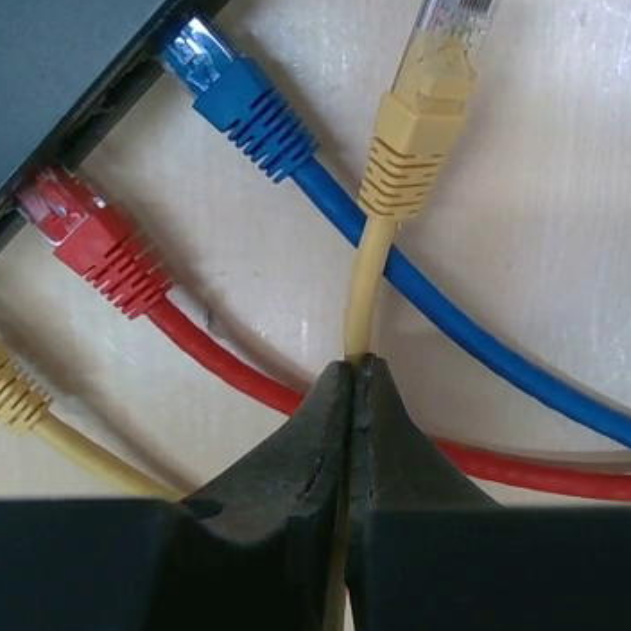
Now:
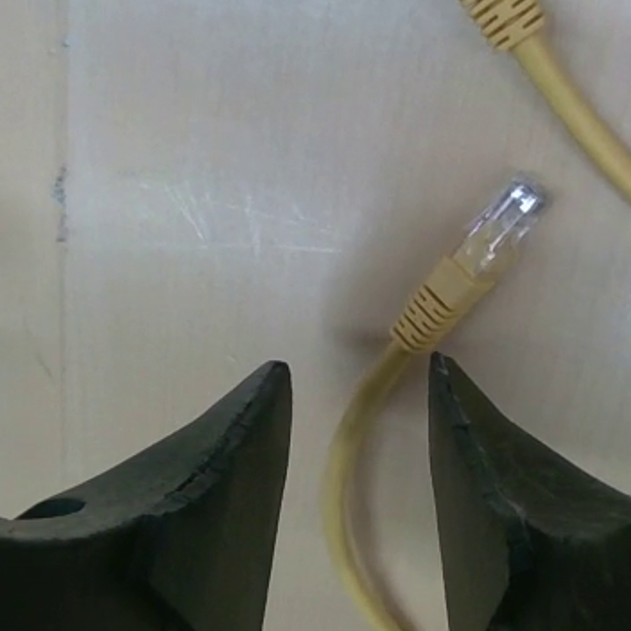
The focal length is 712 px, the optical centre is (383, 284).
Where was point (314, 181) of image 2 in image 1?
out of view
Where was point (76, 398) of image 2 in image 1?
out of view
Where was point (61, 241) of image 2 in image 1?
out of view
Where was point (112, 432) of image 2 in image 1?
out of view
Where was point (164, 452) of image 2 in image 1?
on the gripper
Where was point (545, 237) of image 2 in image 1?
hidden
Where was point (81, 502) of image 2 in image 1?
on the gripper
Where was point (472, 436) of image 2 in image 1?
on the gripper
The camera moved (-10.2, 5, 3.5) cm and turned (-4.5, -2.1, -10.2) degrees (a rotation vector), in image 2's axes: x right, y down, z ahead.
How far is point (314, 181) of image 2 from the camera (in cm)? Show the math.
In image 1: out of view, so can't triangulate
Depth: about 15.9 cm
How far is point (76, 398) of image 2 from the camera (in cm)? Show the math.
In image 1: out of view, so can't triangulate
Depth: about 19.0 cm
